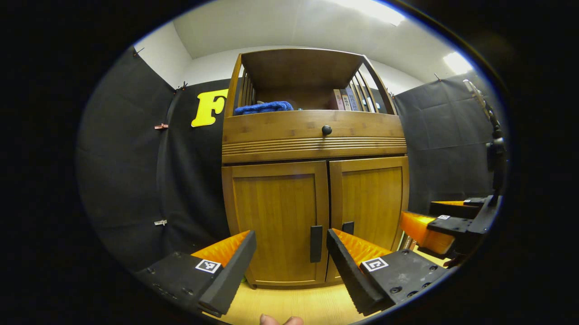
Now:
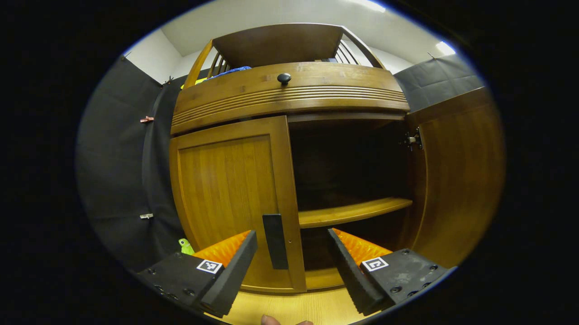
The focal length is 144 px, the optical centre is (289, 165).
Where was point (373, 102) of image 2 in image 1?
[383, 149]
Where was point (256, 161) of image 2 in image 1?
[304, 192]
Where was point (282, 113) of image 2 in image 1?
[324, 158]
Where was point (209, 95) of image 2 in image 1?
[260, 132]
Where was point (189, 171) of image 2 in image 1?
[245, 196]
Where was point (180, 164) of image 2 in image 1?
[235, 190]
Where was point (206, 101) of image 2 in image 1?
[259, 138]
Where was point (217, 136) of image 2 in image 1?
[273, 171]
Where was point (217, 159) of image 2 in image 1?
[273, 189]
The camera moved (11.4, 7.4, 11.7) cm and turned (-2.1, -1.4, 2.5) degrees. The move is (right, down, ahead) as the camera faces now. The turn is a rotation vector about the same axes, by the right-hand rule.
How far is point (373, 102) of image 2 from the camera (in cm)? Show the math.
Match in image 1: (383, 149)
Lens distortion: too large to triangulate
Depth ≈ 24.3 cm
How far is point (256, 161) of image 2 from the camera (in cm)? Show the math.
Match in image 1: (304, 192)
Lens distortion: small
With the camera's turn undone = (304, 192) rotated by (2.1, 1.4, -2.5) degrees = (309, 186)
Parallax in x = 309 - 256 = 53 px
Pixels from centre = 309 - 289 = 20 px
Depth = (focal length * move right - pixels from centre * move ahead) / parallax = (144 * 11.4 - 20 * 11.7) / 53 = (1641.6 - 234) / 53 = 1407.6 / 53 = 26.6 cm
